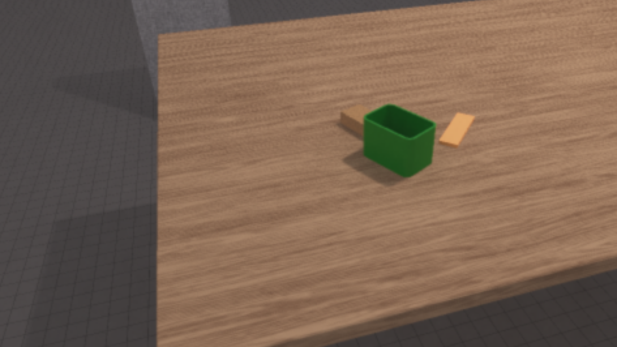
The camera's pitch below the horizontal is 35°.
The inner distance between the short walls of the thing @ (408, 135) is 10.3 cm.
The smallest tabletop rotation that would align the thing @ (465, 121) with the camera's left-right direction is 60°.
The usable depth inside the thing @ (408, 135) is 7.2 cm.
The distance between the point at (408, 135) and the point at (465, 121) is 14.9 cm.
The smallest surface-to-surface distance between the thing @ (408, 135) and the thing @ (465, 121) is 5.1 cm.
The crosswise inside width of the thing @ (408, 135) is 6.8 cm.
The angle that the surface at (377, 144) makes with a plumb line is 0°.
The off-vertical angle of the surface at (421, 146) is 0°.
